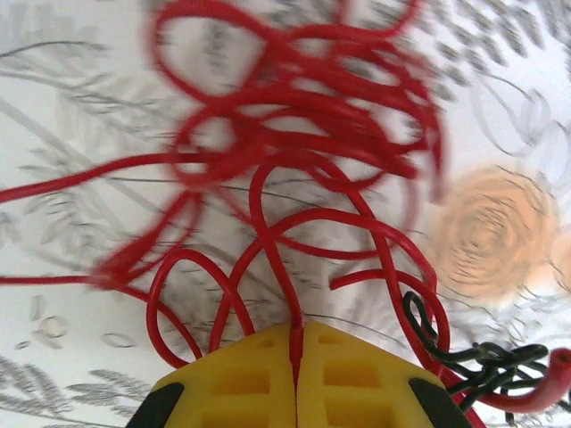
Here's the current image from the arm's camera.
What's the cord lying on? A white printed surface, possibly a tablecloth
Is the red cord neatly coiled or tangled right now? The red cord is loosely tangled in messy loops.
Please estimate how far the tabletop at column 72, row 99 lies from pixel column 403, row 57. The 3D distance between the tabletop at column 72, row 99 and pixel column 403, row 57 comes to 0.078 meters.
what is distance of the tabletop at column 72, row 99 to the camera The tabletop at column 72, row 99 lies at roughly 0.078 meters from the camera.
Find the depth of pixel column 58, row 272. From the lens, pixel column 58, row 272 is about 0.088 meters away.
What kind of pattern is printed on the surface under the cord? Flowers and leaves
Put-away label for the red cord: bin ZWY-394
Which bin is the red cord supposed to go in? The red cord goes in bin ZWY-394.
Is pixel column 417, row 373 at less than 0.03 meters from the camera? Return a boolean. false
